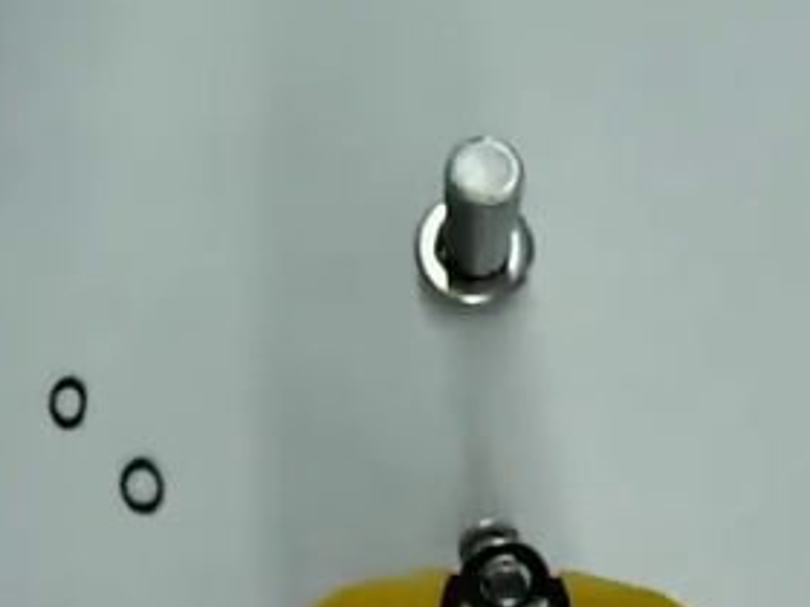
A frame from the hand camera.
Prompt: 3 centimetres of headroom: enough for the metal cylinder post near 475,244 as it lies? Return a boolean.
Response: false

